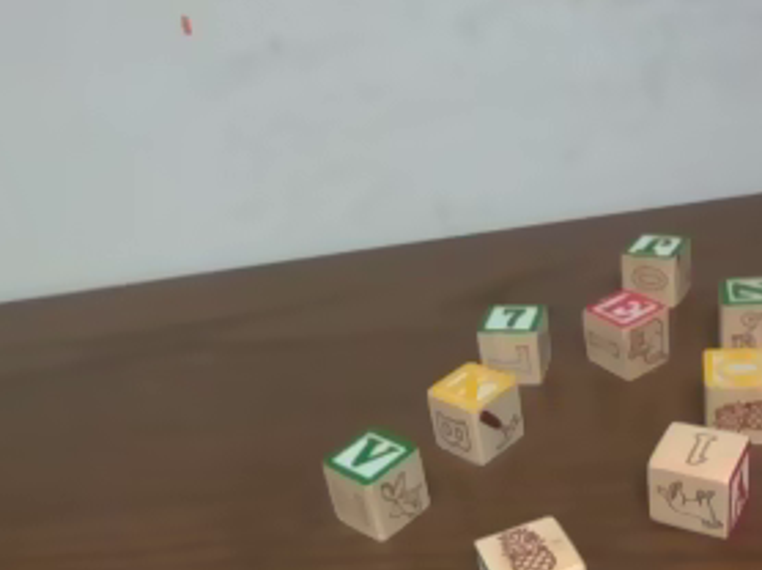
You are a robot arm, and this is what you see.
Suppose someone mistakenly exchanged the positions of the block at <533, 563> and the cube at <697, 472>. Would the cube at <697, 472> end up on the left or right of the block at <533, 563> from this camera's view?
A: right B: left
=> B
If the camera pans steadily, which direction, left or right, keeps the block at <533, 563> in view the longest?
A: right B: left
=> A
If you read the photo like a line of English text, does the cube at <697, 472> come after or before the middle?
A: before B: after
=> B
